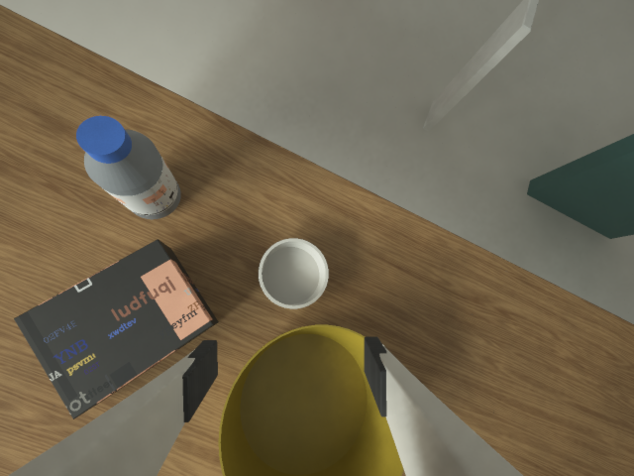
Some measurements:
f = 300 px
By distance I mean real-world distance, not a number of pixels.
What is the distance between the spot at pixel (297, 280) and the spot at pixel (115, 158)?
19.6 centimeters.

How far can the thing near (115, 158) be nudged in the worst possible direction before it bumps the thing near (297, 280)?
10.7 centimeters.

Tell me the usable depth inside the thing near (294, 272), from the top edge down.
2.3 centimeters.

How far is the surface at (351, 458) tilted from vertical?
13 degrees.

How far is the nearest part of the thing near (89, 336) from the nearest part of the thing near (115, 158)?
3.5 centimeters.

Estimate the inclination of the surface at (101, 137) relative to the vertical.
90 degrees.

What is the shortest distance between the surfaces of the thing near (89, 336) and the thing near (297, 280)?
5.2 centimeters.

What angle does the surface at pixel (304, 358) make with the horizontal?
0 degrees.

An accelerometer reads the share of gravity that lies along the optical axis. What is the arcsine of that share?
73 degrees.

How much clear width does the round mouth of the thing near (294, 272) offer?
6.5 centimeters.

